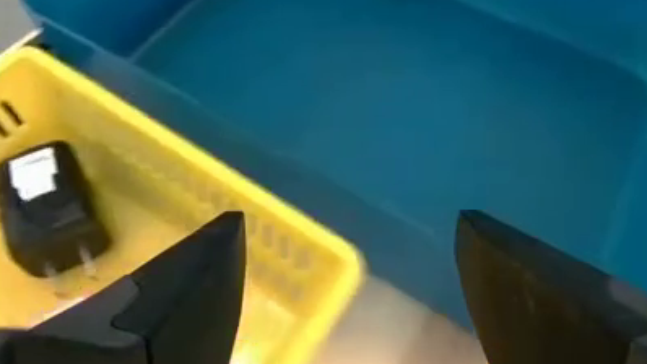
[INFO] est. distance the black plug adapter @ column 44, row 212 to the spot at column 538, row 195 (millimeters): 198
[INFO] the spot at column 104, row 153 to the spot at column 150, row 153 dist (millimeters): 37
[INFO] measured distance the spot at column 592, row 57 to the spot at column 213, row 18 (millimeters): 201
[INFO] foreground pick, the spot at column 538, row 195 vs the spot at column 592, row 57: spot at column 538, row 195
[INFO] point-to-point distance the spot at column 438, row 301–the spot at column 234, row 280 (millimeters): 117
[INFO] nearest to cam (the spot at column 234, row 280|the black plug adapter @ column 44, row 212): spot at column 234, row 280
